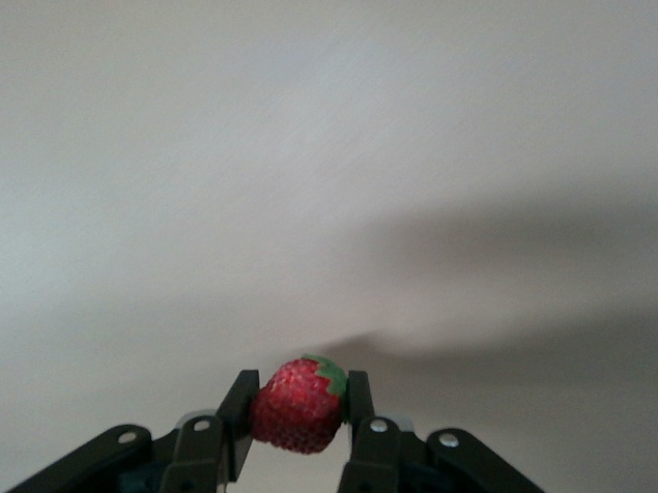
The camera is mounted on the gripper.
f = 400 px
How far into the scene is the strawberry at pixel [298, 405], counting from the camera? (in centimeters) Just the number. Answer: 13.3
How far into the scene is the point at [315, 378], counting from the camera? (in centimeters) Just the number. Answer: 13.9
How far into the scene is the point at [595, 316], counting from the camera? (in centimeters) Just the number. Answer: 15.2
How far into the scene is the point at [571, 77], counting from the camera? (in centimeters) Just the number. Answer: 14.2
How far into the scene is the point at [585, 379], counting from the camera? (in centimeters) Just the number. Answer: 15.7
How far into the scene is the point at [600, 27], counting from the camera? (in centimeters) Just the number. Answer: 13.8
